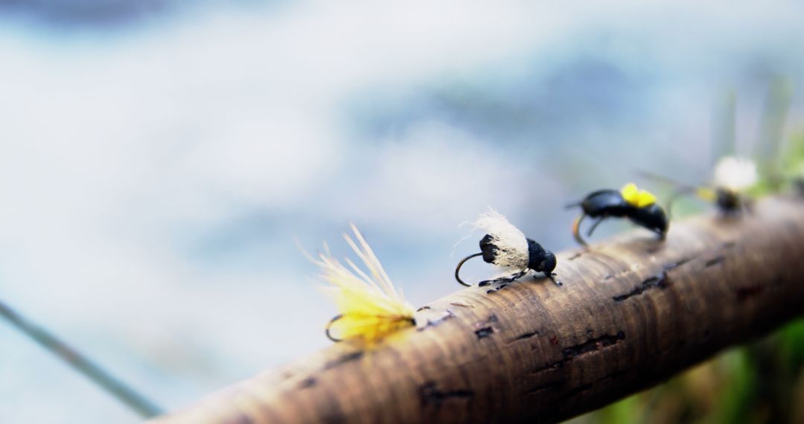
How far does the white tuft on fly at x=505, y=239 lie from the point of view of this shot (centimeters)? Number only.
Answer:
17.8
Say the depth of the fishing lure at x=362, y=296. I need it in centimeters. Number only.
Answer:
16.2
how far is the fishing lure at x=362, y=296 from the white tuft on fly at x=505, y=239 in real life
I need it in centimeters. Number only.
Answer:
2.9
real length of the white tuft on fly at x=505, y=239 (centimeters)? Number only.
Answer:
1.1
